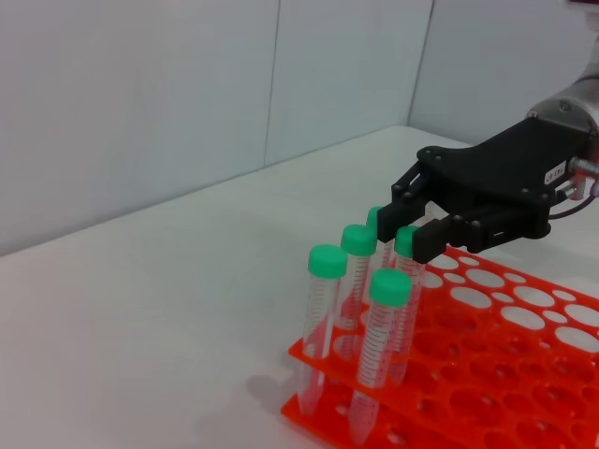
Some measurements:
> Depth of the spot at x=51, y=223 from the viewer (centimetres)?
51 centimeters.
> Find the depth of the spot at x=115, y=315. Use centimetres.
43 centimeters.
> Out of the green-capped tube seen at x=404, y=282 and the spot at x=26, y=16, which is closer in?
The green-capped tube seen at x=404, y=282.
